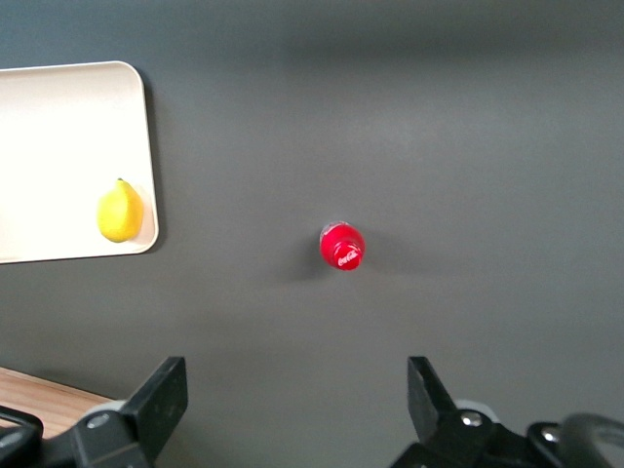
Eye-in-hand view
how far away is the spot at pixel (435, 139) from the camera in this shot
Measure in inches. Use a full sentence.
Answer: In camera coordinates, the spot at pixel (435, 139) has a depth of 20.6 inches.
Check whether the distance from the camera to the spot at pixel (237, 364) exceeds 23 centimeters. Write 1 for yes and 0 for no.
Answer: 1
